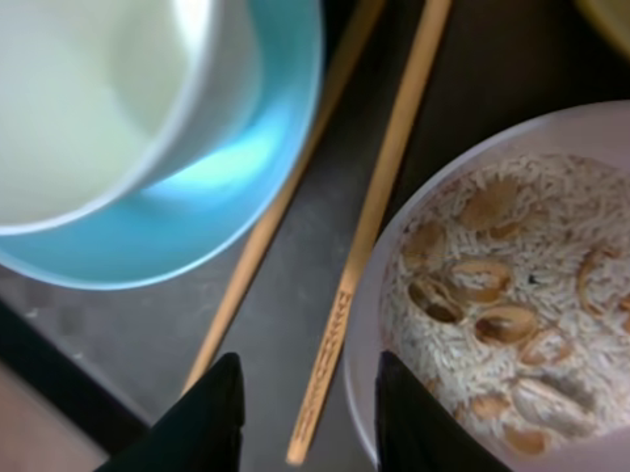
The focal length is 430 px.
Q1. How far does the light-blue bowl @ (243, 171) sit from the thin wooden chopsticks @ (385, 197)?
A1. 4.9 centimetres

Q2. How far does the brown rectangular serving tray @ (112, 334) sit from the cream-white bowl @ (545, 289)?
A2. 15.7 centimetres

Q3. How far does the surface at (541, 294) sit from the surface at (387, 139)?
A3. 6.6 centimetres

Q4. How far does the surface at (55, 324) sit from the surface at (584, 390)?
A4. 19.3 centimetres

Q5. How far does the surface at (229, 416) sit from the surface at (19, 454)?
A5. 16.9 centimetres

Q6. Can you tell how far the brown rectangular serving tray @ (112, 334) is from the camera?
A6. 16.9 centimetres

